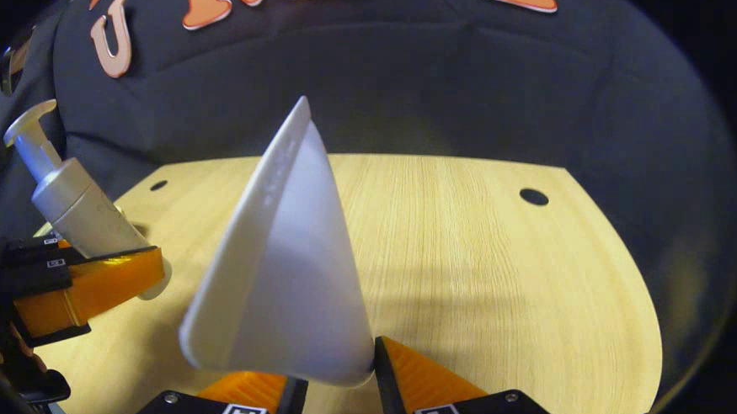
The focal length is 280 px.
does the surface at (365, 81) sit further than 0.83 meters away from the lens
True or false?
False
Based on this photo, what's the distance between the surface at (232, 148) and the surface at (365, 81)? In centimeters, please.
Just about 36.3 centimeters.
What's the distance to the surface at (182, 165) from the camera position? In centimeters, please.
Estimated at 62.7 centimeters.
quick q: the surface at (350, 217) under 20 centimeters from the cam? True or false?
False
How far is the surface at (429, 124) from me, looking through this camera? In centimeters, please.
Its depth is about 46.3 centimeters.
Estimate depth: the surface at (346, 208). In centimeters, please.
Roughly 40.3 centimeters.
